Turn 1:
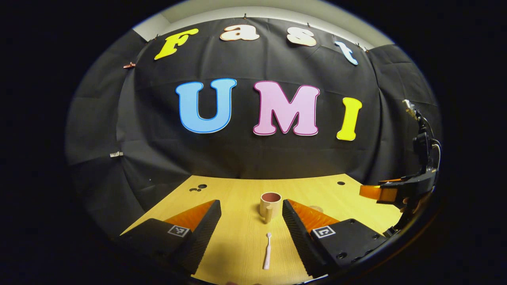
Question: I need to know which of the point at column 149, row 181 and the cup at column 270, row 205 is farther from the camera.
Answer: That's the point at column 149, row 181.

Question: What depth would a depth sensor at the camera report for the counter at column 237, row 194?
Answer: The camera is 0.598 metres from the counter at column 237, row 194.

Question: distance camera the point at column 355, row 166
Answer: Roughly 0.708 metres.

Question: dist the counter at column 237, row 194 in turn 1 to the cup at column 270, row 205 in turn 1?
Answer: I get 0.251 metres.

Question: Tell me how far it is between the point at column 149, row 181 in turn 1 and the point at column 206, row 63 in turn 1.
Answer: roughly 0.863 metres

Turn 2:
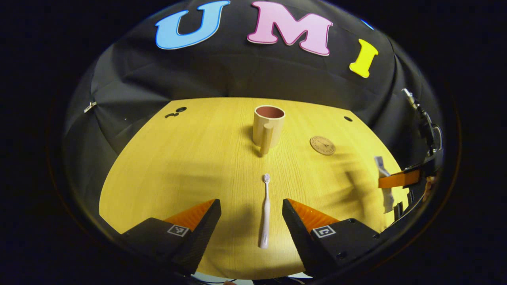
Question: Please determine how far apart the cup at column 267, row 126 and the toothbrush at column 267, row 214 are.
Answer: It's about 0.194 metres.

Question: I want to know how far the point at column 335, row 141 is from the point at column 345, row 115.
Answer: Around 0.374 metres, point to point.

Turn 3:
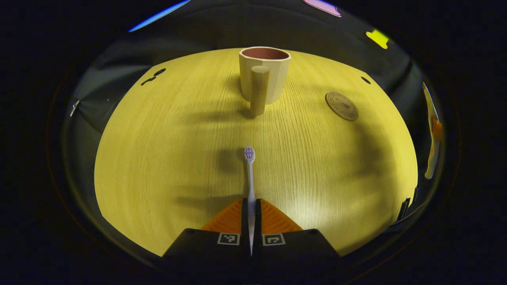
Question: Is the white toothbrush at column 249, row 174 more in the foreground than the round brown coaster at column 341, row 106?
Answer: Yes.

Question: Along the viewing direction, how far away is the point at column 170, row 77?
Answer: 0.269 metres, roughly.

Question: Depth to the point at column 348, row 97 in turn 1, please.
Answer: Depth: 0.559 metres.

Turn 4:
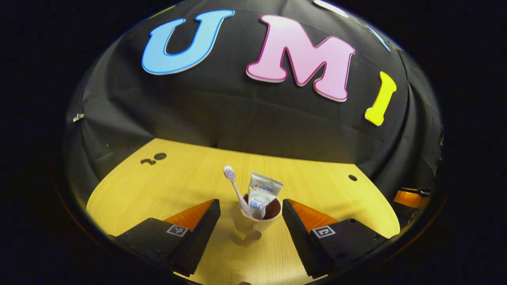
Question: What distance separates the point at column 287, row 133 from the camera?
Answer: About 0.446 metres.

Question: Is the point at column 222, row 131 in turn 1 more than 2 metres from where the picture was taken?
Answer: No.

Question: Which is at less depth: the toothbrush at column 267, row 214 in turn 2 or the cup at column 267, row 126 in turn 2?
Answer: The toothbrush is closest.

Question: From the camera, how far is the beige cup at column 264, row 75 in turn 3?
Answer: I'd say 0.122 metres.

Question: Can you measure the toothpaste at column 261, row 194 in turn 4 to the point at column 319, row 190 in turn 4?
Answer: Around 0.300 metres, point to point.

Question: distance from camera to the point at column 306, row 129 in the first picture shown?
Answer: Depth: 0.638 metres.

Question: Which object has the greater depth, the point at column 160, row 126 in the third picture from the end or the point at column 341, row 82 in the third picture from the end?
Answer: Looks like the point at column 341, row 82 in the third picture from the end.

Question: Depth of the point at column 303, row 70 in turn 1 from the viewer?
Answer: Estimated at 0.535 metres.

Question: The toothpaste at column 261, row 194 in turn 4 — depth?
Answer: It's roughly 0.179 metres from the lens.

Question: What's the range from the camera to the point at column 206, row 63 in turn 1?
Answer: Around 0.511 metres.

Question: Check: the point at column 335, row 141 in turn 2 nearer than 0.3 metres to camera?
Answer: No.

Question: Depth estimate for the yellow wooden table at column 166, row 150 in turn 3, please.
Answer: Around 0.175 metres.

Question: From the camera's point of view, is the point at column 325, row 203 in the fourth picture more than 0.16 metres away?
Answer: Yes.

